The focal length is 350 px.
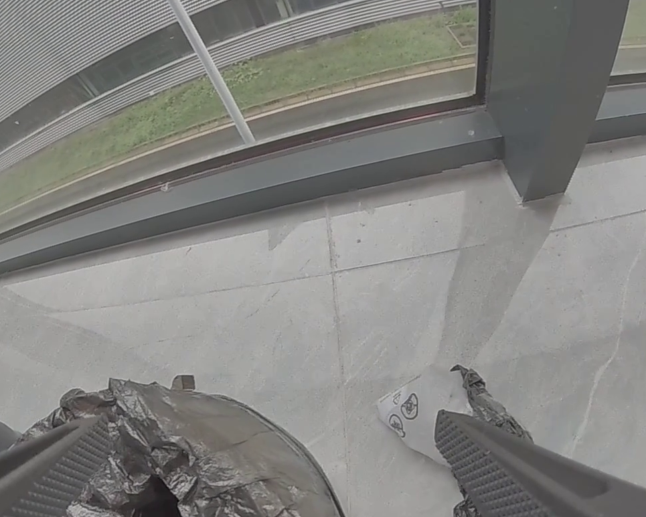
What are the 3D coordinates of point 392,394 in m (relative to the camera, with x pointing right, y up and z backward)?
(0.071, -0.134, -0.336)

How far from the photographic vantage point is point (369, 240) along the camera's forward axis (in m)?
0.451

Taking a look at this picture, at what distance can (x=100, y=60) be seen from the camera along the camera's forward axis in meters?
0.353

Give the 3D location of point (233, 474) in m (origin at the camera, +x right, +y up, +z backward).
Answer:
(-0.032, -0.082, -0.117)

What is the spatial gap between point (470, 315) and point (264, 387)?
0.248m

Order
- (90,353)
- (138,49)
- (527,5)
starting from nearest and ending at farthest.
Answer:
(527,5) < (138,49) < (90,353)

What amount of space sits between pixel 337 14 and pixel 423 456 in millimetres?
488

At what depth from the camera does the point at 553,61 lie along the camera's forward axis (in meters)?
0.271

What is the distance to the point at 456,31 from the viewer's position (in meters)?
0.381

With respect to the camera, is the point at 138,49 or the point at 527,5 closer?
the point at 527,5

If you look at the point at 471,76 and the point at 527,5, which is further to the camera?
the point at 471,76

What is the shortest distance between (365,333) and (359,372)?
0.045 metres

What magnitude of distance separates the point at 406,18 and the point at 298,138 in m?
0.223

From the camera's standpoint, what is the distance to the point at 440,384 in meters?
0.286

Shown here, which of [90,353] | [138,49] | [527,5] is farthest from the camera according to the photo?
[90,353]

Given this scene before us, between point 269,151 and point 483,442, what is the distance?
49.2cm

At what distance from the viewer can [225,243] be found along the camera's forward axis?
1.648 feet

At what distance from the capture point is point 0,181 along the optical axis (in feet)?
1.595

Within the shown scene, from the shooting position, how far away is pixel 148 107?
0.428 m

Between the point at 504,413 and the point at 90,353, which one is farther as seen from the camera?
the point at 90,353

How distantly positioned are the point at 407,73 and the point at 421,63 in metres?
0.023

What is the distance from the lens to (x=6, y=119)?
384 mm

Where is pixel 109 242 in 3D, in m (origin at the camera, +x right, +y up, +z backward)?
(-0.380, 0.026, -0.548)
